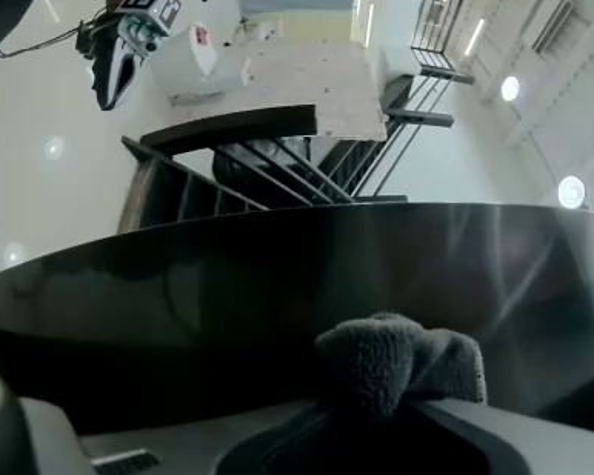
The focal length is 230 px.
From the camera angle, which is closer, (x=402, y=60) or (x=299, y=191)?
(x=299, y=191)

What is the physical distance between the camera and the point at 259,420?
61 mm

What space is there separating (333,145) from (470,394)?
3187mm

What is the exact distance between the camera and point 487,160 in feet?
11.893

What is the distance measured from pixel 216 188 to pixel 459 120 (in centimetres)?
504.3

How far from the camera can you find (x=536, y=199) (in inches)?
124.60

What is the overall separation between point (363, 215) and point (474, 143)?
546.0 centimetres

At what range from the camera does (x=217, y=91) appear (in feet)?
6.279

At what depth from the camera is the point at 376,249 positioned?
133 millimetres

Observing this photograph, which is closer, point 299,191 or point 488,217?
point 488,217

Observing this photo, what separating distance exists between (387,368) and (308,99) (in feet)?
7.004

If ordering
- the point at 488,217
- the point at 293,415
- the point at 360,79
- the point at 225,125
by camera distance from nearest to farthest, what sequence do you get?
1. the point at 293,415
2. the point at 488,217
3. the point at 225,125
4. the point at 360,79

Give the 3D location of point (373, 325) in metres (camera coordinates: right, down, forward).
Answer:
(0.030, 0.036, 0.086)

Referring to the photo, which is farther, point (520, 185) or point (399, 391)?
point (520, 185)

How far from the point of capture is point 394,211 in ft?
0.458

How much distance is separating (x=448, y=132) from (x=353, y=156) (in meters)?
2.700

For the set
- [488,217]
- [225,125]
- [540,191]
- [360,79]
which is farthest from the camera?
[540,191]

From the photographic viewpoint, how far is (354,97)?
1.815 metres

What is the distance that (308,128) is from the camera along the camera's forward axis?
4.855 ft

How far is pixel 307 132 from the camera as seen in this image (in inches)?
59.38

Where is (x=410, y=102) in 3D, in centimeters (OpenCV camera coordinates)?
(170.7, -235.4, 336.6)

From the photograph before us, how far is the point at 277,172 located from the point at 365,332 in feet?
7.518

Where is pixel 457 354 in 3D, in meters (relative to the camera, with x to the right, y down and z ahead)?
(0.067, 0.051, 0.075)
